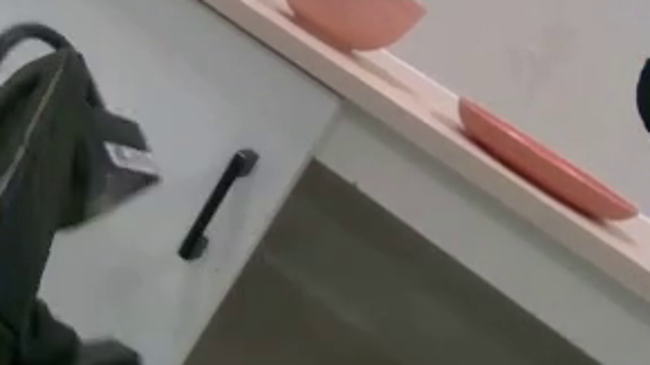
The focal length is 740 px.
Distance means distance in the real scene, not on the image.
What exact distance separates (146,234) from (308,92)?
187 millimetres

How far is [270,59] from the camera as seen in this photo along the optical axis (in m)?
0.573

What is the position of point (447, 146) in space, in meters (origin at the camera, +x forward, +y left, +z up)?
(0.528, -0.086, 0.027)

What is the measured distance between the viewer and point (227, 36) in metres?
0.584

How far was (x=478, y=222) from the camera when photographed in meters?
0.534

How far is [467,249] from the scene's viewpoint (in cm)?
54.2

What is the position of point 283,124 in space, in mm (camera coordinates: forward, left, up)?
(576, 34, 47)

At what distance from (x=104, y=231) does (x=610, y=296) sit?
407 millimetres

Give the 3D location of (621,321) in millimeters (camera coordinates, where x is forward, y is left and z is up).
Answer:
(508, -197, -91)

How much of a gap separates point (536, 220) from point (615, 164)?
23.60 inches

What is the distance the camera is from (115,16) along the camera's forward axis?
2.035 ft

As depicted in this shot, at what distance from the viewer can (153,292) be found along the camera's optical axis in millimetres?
629

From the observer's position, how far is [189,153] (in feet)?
1.993

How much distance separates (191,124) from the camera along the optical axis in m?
0.604

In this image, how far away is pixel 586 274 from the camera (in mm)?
511

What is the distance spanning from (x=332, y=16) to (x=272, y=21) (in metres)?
0.089
